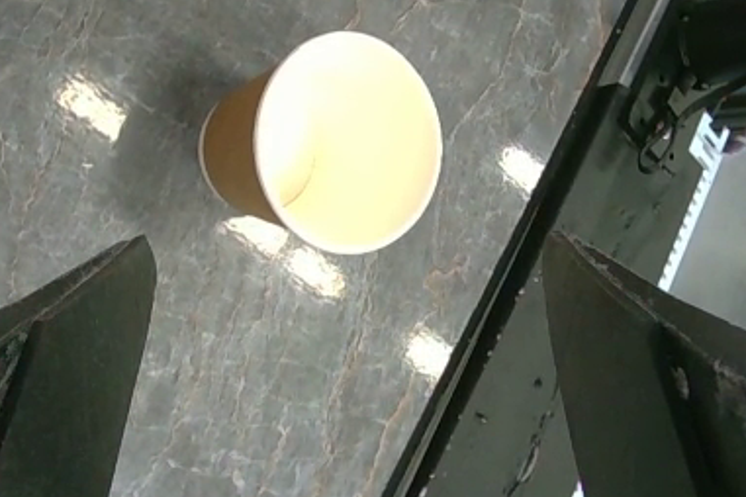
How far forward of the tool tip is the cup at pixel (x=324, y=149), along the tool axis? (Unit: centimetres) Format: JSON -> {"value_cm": 17.0}
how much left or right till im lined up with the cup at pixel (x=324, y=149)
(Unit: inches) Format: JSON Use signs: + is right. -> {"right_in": -0.5}
